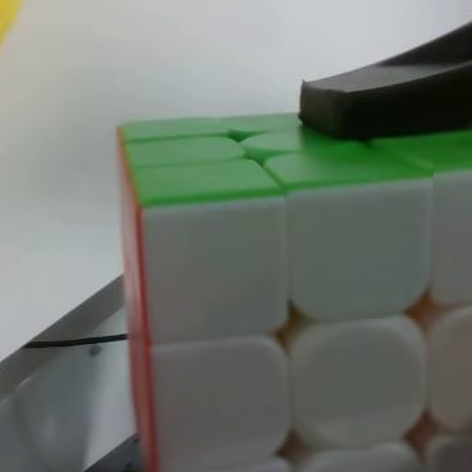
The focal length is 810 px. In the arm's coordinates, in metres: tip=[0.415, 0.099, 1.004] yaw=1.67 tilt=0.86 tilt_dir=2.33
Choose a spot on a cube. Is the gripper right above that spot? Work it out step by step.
Cube: at (352, 332)
Spot straight below the gripper: (206, 402)
Gap right in the image ~ 0.006 m
Gap up in the image ~ 0.011 m
Image right, in the arm's axes = (cos(yaw), sin(yaw)) = (cos(1.67), sin(1.67)) = (-0.099, 0.995)
Image up, in the arm's axes = (-sin(yaw), cos(yaw)) = (-0.995, -0.099)
Move = gap right * image right + gap up * image up = 0.006 * (-0.099, 0.995) + 0.011 * (-0.995, -0.099) = (-0.012, 0.005) m
Target = tip + move = (0.415, 0.099) + (-0.012, 0.005) = (0.403, 0.104) m
Distance to move = sqrt((-0.012)**2 + 0.005**2) = 0.013 m
Lined up (within 0.02 m)? 0.013 < 0.02, so yes
